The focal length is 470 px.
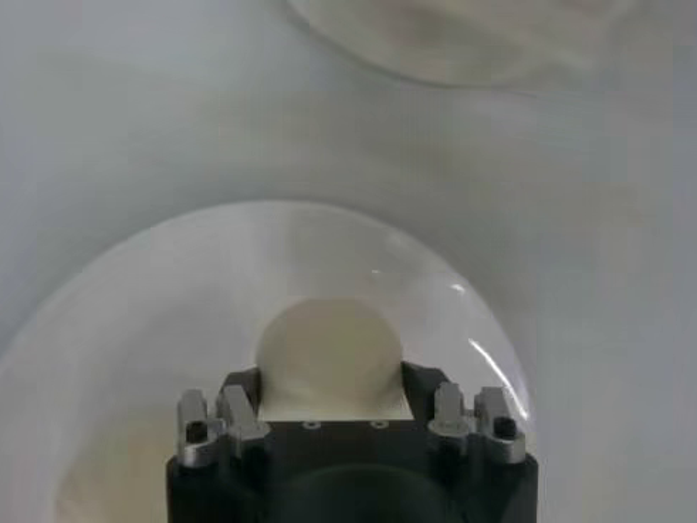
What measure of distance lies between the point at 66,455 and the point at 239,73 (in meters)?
0.229

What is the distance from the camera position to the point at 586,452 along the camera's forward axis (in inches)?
12.97

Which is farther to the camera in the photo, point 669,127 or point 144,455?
point 669,127

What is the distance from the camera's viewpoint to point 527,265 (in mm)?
318

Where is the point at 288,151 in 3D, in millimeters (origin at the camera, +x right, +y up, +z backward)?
(-36, 65, -275)

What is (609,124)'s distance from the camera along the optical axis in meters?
0.338

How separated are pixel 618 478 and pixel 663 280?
0.143m

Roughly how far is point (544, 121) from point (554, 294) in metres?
0.116

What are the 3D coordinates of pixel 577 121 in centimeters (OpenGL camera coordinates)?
(15.5, 9.5, -33.1)

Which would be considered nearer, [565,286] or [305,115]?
[305,115]

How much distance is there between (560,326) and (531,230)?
0.221 feet

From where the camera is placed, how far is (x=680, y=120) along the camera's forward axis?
1.167 ft

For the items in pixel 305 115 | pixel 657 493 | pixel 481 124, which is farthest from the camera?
pixel 657 493

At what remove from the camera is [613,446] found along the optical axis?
336mm

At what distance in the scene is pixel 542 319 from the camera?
0.321 metres

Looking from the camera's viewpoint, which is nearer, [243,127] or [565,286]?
[243,127]

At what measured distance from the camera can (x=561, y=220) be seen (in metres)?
0.326

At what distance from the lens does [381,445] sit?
15.2 centimetres

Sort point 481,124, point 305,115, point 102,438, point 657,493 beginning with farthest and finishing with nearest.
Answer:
1. point 657,493
2. point 481,124
3. point 305,115
4. point 102,438

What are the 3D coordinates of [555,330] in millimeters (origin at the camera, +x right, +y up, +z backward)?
(138, -46, -324)

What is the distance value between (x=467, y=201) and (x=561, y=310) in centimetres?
10.0

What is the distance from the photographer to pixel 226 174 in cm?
26.4

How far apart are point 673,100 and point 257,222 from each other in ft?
1.038
